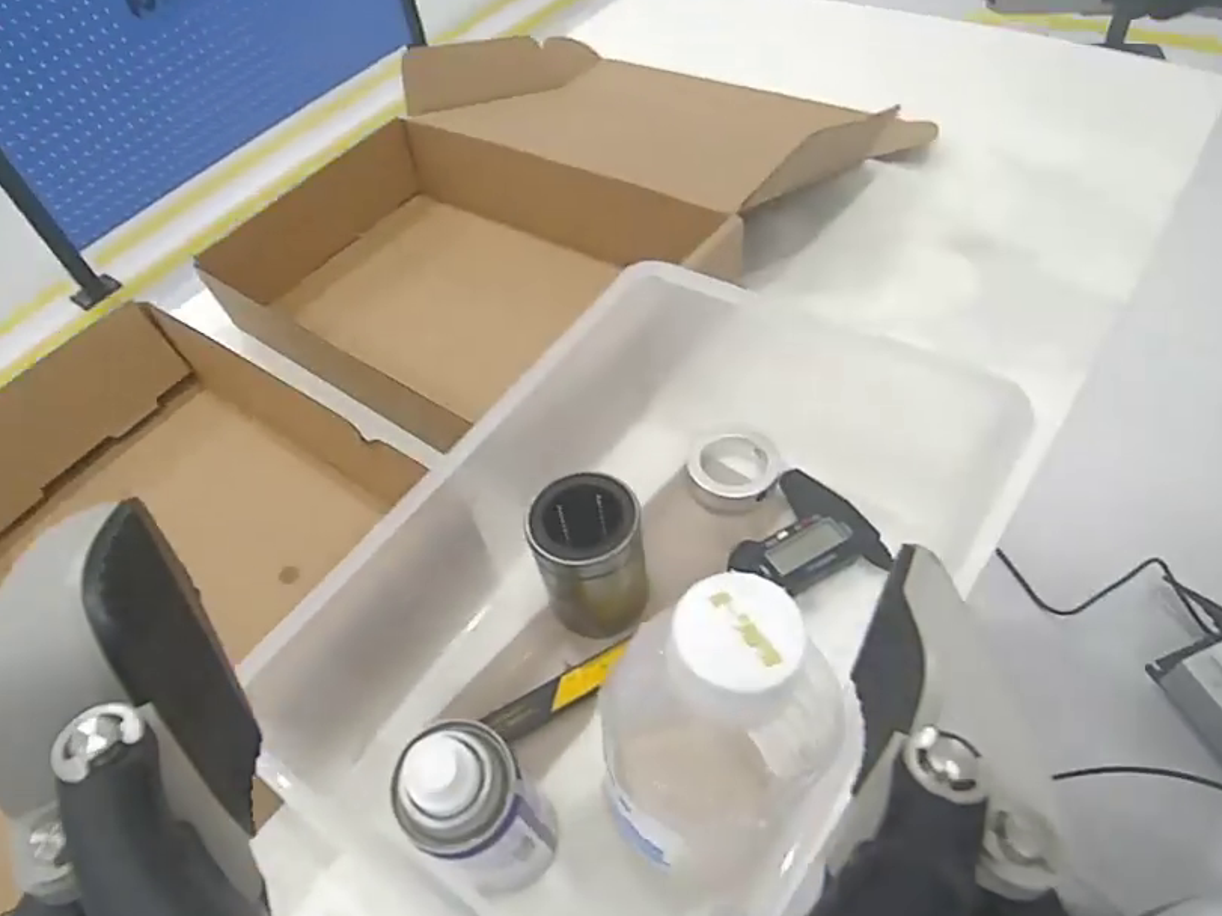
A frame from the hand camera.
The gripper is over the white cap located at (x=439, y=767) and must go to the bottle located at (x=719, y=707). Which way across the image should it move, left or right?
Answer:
right
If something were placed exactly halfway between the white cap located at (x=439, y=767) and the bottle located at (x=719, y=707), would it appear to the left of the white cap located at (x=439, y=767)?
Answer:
no
